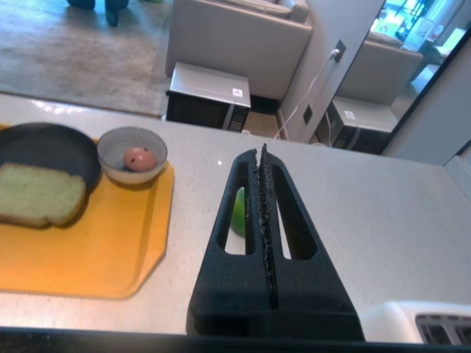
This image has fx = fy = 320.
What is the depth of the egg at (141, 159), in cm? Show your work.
Real span ≈ 5.6 cm
Edges: (123, 159), (157, 159)
Apparent span = 157 − 123 = 34 px
Distance from the camera = focal length × real span ÷ apparent span = 320 × 5.6 ÷ 34 = 52.7 cm
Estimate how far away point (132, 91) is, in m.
2.117
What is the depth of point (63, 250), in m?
0.447
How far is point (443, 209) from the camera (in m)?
0.726
